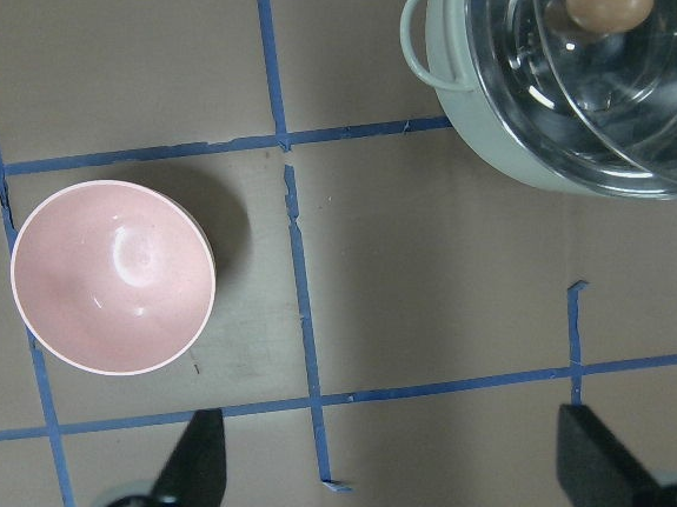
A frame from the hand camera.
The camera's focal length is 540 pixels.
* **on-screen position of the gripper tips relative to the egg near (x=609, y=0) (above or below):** below
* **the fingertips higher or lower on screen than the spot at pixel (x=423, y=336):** lower
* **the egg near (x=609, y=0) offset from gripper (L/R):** 164 mm to the right
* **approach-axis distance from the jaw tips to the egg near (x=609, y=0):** 221 mm
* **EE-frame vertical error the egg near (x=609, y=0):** 186 mm up
